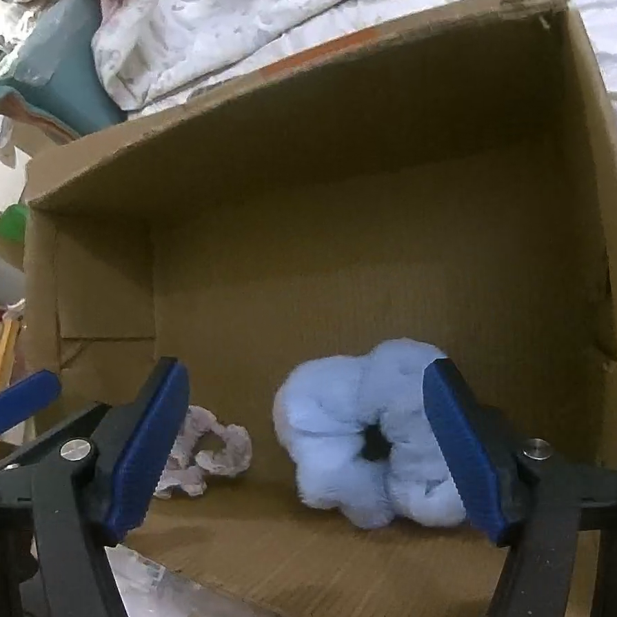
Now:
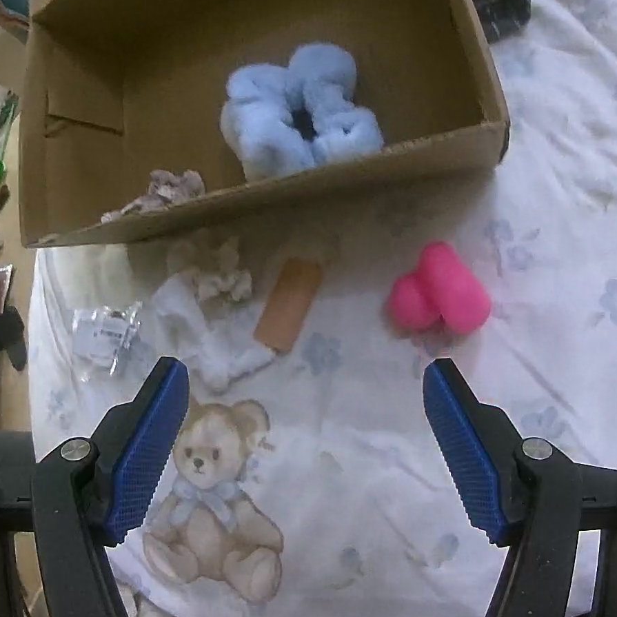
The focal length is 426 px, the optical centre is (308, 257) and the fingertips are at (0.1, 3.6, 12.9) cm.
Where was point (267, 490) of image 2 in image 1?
out of view
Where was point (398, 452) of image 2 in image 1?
out of view
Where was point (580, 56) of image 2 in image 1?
out of view
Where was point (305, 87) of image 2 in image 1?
[385, 417]
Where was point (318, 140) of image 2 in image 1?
[394, 488]
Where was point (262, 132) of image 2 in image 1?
[325, 484]
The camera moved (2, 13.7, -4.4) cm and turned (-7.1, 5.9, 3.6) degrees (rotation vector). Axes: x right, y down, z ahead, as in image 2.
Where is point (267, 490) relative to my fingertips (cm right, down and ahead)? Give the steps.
Match in image 1: out of view, so can't triangulate
Estimated depth: about 20.9 cm
Right of the camera: about -2.2 cm
Down from the camera: about 12.9 cm
From the fingertips = (right, down, depth) - fingertips = (-2.2, 12.9, 20.9) - (0.1, 3.6, 12.9) = (-2.3, 9.3, 8.0) cm
Is that point where the fingertips would close? no
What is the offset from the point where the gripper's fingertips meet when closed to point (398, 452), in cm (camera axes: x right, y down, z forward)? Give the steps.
Match in image 1: out of view, so can't triangulate
Estimated depth: about 19.1 cm
Right of the camera: about 4.4 cm
Down from the camera: about 9.6 cm
From the fingertips = (right, down, depth) - fingertips = (4.4, 9.6, 19.1) - (0.1, 3.6, 12.9) = (4.3, 6.0, 6.2) cm
Is that point where the fingertips would close? no
